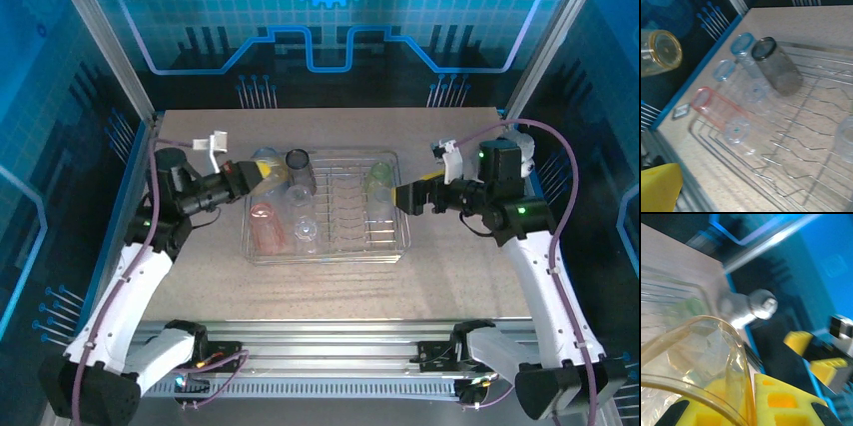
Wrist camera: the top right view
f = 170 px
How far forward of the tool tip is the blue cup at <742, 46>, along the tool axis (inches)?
14.2 in
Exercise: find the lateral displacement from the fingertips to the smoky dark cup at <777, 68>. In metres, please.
right: 0.025 m
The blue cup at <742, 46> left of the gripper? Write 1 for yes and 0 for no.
1
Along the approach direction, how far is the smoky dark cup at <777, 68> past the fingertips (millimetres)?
311 mm
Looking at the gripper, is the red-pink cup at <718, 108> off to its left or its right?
left
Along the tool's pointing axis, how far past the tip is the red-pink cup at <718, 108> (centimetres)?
28.7 cm
